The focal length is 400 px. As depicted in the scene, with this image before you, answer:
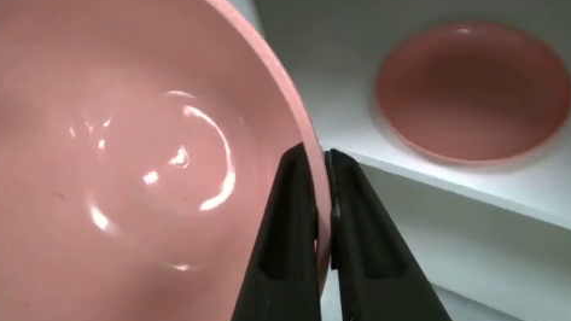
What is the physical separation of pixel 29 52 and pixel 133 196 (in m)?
0.068

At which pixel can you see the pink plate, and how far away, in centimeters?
(475, 91), 37.4 centimeters

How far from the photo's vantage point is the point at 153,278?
6.66 inches

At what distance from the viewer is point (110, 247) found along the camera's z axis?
17.2cm

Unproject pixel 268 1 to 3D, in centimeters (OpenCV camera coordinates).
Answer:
(-2.1, -20.1, 50.7)

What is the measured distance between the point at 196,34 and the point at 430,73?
0.317 m

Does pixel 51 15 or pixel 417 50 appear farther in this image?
pixel 417 50

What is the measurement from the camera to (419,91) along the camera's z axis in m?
0.386

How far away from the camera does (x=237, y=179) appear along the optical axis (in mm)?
165

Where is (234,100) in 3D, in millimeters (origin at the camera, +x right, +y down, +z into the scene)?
(-19, -23, 153)

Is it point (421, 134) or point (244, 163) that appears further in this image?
point (421, 134)

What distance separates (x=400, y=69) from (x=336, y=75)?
2.63 inches

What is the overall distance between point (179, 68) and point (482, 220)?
55.8 cm

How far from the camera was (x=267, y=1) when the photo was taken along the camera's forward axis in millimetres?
507

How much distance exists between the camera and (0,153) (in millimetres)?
158

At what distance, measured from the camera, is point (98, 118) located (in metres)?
0.171

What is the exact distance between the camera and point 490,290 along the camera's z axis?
21.43 inches

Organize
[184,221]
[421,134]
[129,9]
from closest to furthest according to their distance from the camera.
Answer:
[129,9], [184,221], [421,134]
